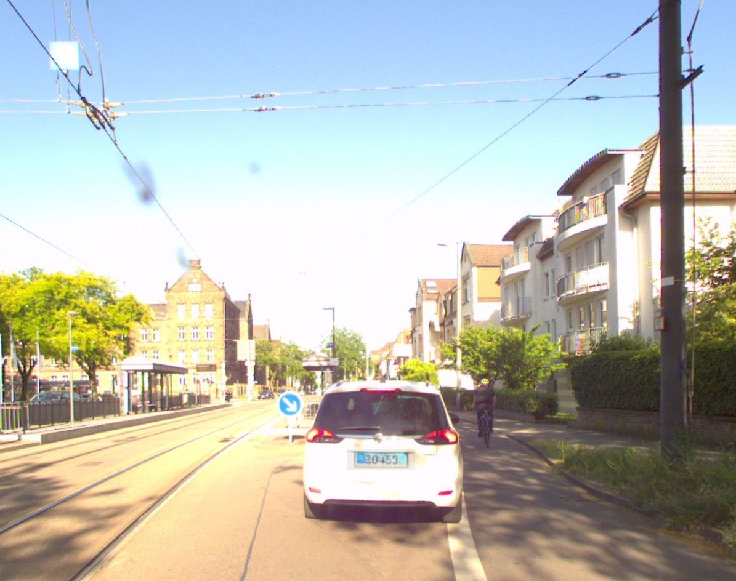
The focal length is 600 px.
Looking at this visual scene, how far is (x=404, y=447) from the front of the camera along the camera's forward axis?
242 inches

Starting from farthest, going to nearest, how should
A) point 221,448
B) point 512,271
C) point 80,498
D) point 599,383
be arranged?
point 512,271 > point 599,383 > point 221,448 > point 80,498

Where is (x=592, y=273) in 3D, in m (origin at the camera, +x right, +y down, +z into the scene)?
(9.79, -0.58, 27.04)

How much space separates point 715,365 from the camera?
1240 cm

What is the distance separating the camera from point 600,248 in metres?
27.6

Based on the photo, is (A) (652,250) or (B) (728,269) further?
(A) (652,250)

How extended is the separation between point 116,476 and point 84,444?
7837 millimetres

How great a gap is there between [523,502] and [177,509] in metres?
4.58

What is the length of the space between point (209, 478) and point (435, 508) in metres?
5.18

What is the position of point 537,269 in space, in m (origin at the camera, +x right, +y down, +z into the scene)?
(9.70, -1.01, 35.32)

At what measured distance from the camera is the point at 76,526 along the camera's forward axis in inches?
250

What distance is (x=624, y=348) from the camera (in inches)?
742

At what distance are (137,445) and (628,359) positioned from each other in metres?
13.7

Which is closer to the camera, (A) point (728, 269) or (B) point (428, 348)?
(A) point (728, 269)

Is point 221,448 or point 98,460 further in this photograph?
point 221,448

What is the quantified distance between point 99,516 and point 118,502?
3.16 feet

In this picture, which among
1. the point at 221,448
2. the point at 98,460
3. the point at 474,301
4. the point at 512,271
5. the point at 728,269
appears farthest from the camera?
the point at 474,301

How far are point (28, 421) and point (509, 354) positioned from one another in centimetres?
2046

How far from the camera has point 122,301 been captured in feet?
186

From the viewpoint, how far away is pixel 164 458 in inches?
503

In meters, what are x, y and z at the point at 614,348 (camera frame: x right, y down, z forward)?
(7.77, 1.89, 19.15)

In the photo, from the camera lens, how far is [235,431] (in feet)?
68.4

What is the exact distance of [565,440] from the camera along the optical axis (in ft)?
49.6
